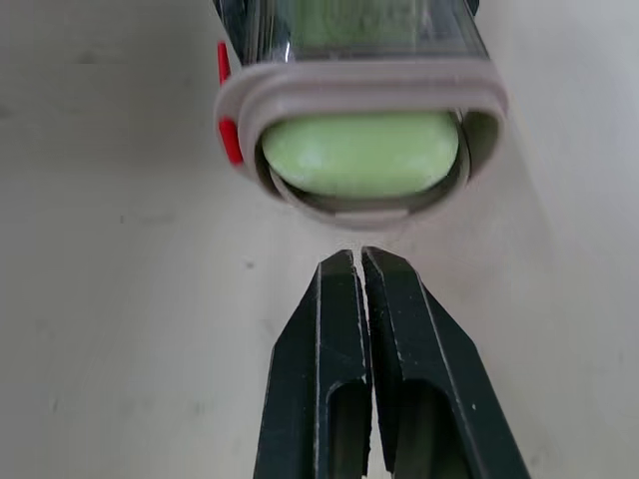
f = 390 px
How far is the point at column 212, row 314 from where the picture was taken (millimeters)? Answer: 126
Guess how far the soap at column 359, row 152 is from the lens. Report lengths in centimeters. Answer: 7.8
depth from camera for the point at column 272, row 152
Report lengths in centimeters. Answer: 8.3
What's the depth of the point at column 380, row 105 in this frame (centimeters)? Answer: 7.9
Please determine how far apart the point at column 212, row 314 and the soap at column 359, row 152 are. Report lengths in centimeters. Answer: 7.7
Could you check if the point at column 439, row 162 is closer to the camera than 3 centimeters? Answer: no
